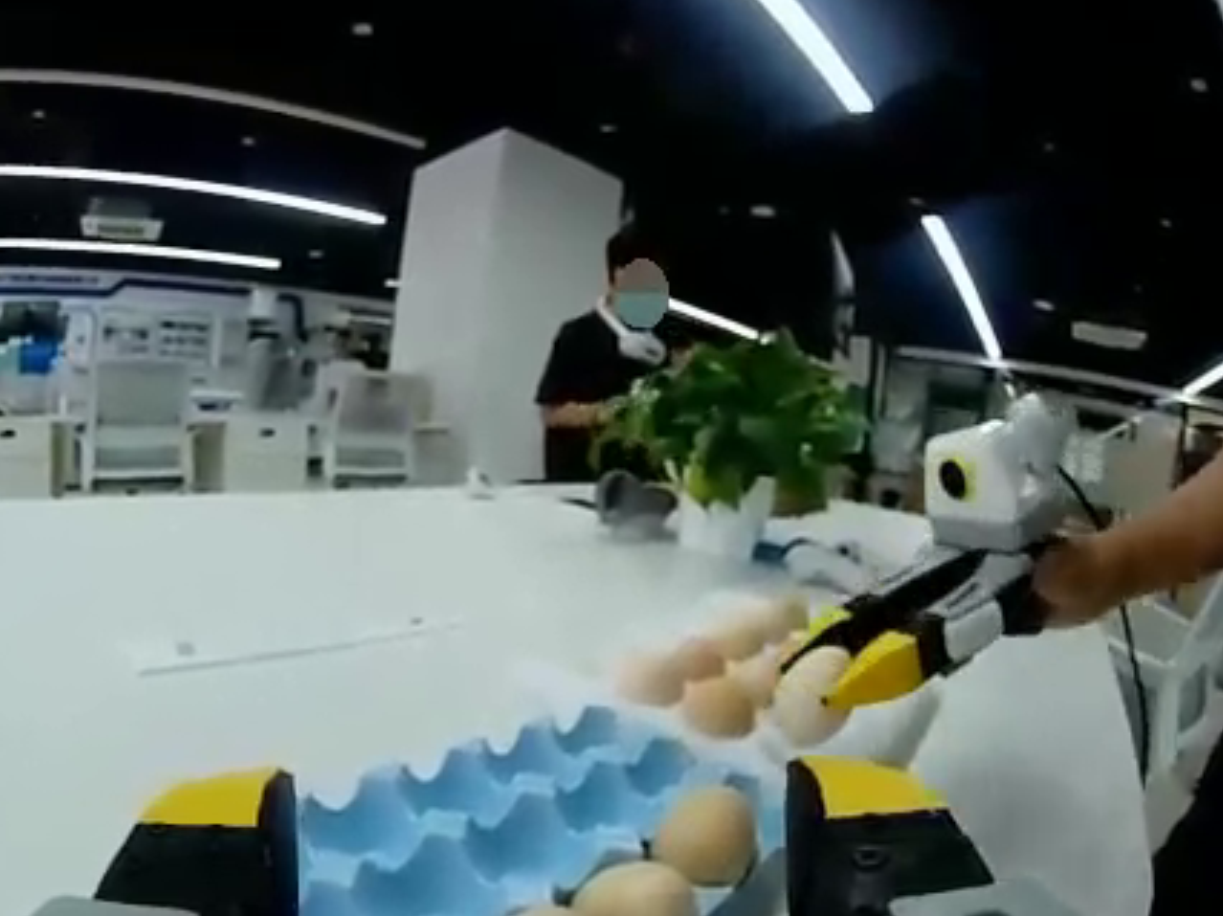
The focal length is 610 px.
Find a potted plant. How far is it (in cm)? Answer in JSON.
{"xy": [750, 420], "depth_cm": 73.9}
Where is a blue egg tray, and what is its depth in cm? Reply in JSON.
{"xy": [417, 865], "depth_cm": 19.2}
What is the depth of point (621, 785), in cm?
26.2
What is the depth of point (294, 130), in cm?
359.3
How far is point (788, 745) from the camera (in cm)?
29.6
